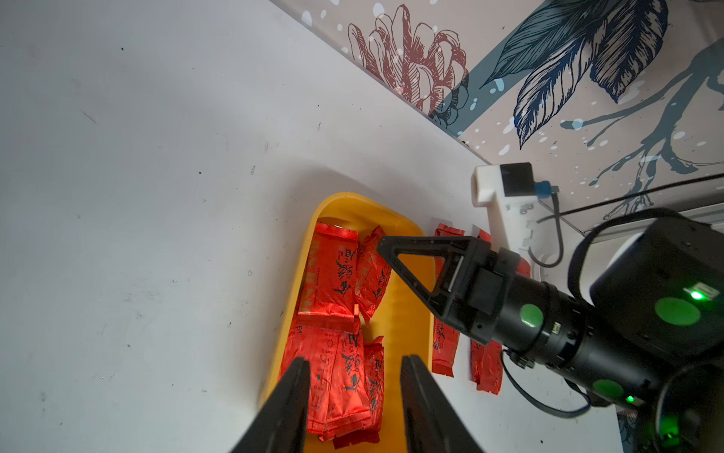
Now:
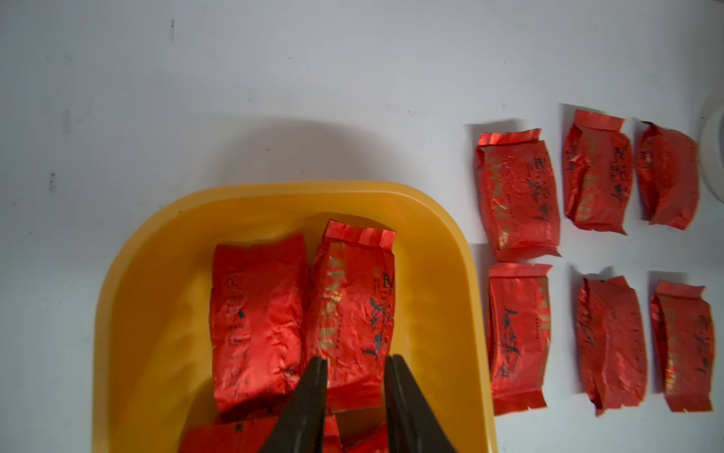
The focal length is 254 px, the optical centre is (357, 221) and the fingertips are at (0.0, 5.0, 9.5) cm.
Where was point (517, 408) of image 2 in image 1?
[439, 372]
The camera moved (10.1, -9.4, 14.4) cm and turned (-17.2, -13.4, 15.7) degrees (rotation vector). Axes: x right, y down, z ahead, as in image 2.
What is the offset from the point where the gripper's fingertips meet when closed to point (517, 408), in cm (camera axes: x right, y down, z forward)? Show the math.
In image 1: (439, 372)
Lens distortion: small
Corrected for the turn = (439, 372) rotated by (17.2, 13.4, -15.7) degrees = (526, 260)
Shift in y = 260 − 408 = -148 px
Pixels from centre = 260 − 221 = 39 px
Depth = (focal length × move down − pixels from centre × move ahead) / shift = (254 × (-9.4) − 39 × 14.4) / (-148) = (-2387.6 − 561.6) / (-148) = -2949.2 / (-148) = 19.9 cm
Right of the camera ≈ 12.6 cm
Down from the camera ≈ 13.8 cm
Offset = (right, down, depth) − fingertips = (12.6, 13.8, 19.9) − (0.0, 5.0, 9.5) = (12.6, 8.8, 10.4) cm
Between the fingers? no
